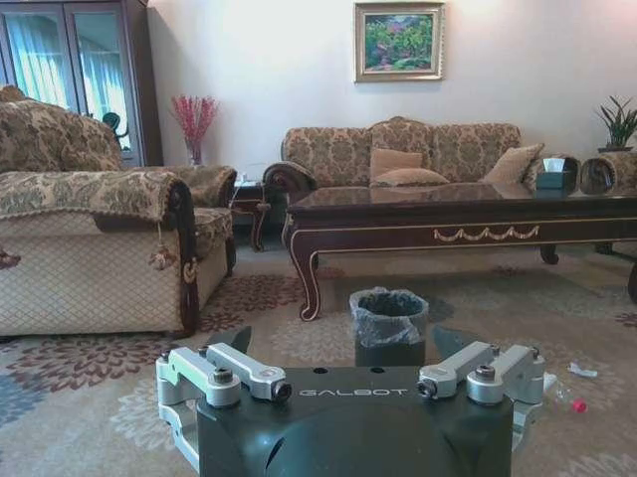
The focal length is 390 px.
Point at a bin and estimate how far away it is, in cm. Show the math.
Pixel: (388, 326)
Endpoints: (353, 326), (425, 326)
Span in pixels = 425 - 353 = 72 px
True span ≈ 20.4 cm
Depth = focal length * true span / span in pixels = 390 * 20.4 / 72 = 110.5 cm
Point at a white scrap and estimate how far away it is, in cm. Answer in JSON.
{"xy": [578, 371], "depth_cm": 125.1}
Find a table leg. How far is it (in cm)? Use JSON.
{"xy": [308, 284], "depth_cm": 169.8}
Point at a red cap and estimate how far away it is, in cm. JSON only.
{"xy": [578, 406], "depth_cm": 104.4}
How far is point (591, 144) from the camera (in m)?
3.686
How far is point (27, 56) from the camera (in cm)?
309.9
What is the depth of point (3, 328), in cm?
152.4
